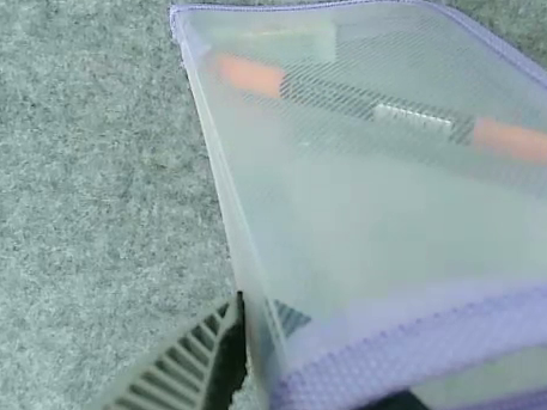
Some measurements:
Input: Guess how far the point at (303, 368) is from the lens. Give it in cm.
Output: 8.8 centimetres.
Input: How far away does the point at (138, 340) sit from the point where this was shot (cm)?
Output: 26.2 centimetres.
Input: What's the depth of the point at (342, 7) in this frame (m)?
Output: 0.263 metres.
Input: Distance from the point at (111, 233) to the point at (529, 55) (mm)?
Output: 224 millimetres.
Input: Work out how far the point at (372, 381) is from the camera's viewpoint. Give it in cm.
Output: 8.3 centimetres.
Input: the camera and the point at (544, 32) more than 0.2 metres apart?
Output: Yes.
